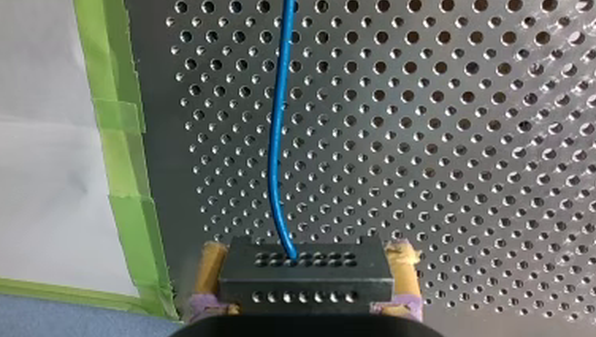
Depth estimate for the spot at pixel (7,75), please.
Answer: 38.9cm
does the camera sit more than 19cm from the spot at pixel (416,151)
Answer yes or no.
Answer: yes
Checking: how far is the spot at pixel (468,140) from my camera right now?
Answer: 34.4cm
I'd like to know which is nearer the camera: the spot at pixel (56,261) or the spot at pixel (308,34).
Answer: the spot at pixel (308,34)
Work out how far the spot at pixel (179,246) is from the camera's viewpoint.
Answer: 44.9cm
